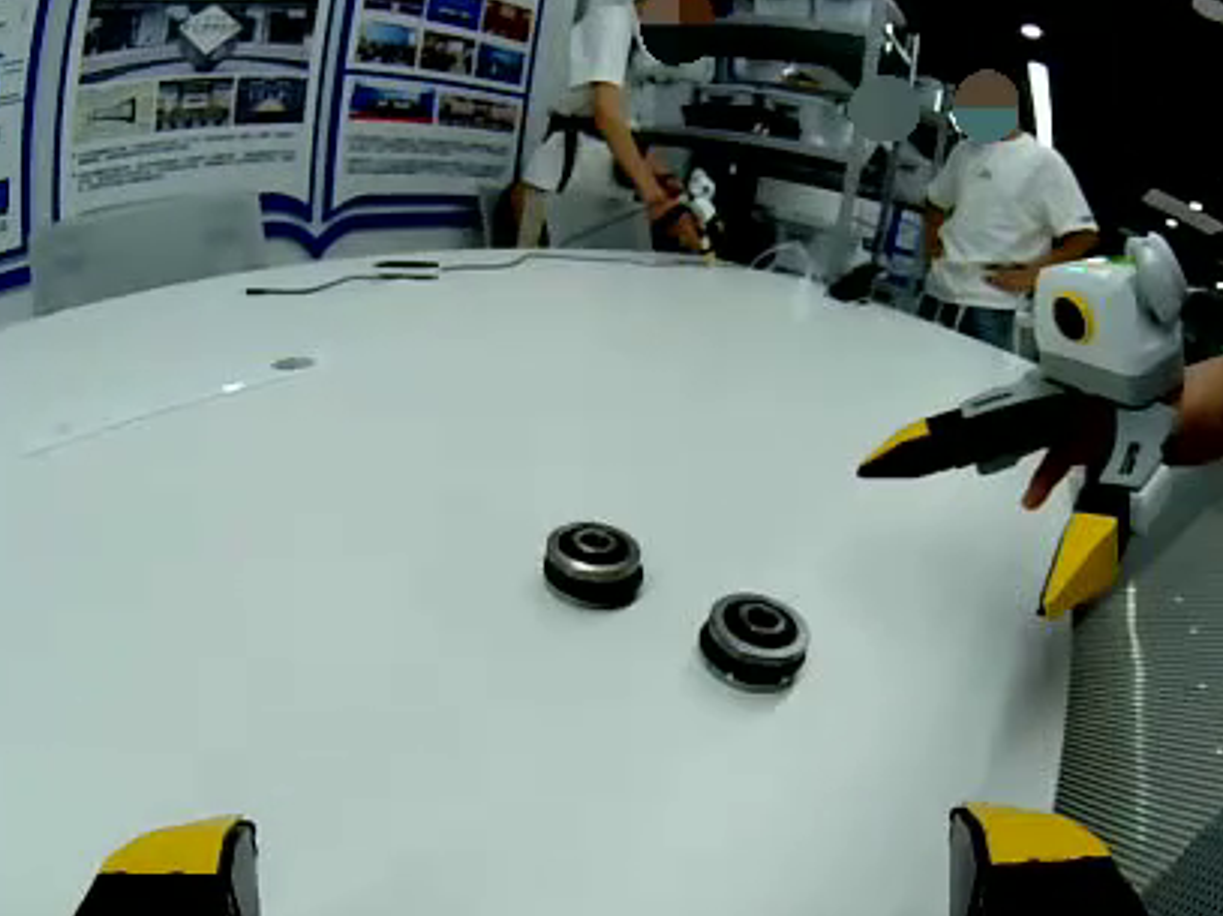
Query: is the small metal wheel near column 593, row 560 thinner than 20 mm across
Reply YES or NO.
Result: NO
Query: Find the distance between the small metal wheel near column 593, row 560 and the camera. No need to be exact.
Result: approx. 27 cm
